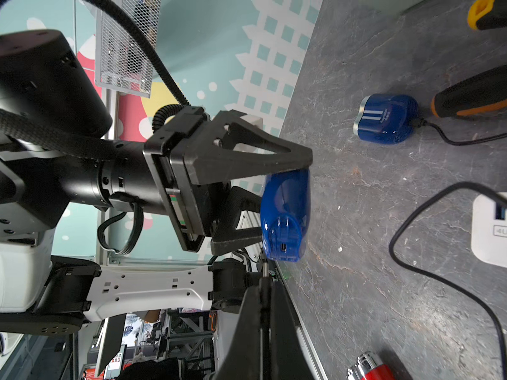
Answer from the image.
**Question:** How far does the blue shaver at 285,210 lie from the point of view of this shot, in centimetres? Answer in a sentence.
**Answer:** Seen from the camera, the blue shaver at 285,210 lies at a depth of 13.4 centimetres.

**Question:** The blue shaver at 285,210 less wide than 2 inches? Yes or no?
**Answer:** yes

